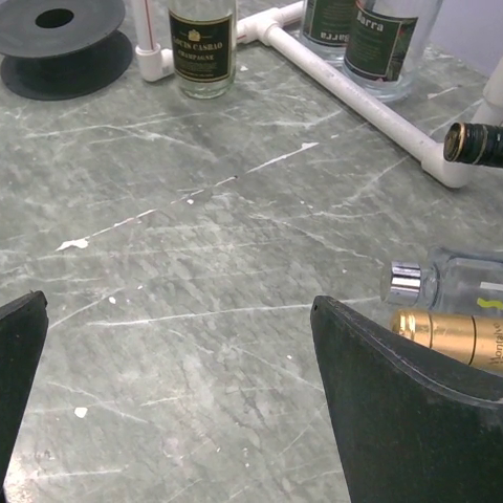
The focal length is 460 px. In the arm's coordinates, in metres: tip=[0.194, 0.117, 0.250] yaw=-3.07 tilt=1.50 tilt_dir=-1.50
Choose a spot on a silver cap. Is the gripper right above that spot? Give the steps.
Silver cap: pixel (399, 282)
Going straight down, the gripper lands at: (204, 462)
Gap right in the picture ≈ 0.150 m
Gap up in the picture ≈ 0.107 m
Picture right, in the arm's axes = (cos(yaw), sin(yaw)) = (cos(-3.07), sin(-3.07)) = (-0.997, -0.072)
Picture up, in the arm's axes = (-sin(yaw), cos(yaw)) = (0.072, -0.997)
Move = gap right × picture right + gap up × picture up = 0.150 × (-0.997, -0.072) + 0.107 × (0.072, -0.997) = (-0.142, -0.117) m
Goal = tip + move = (0.194, 0.117) + (-0.142, -0.117) = (0.052, 0.000) m
Distance to move = √((-0.142)² + (-0.117)²) = 0.184 m
Lined up (within 0.02 m)? 0.184 ≥ 0.02, so no
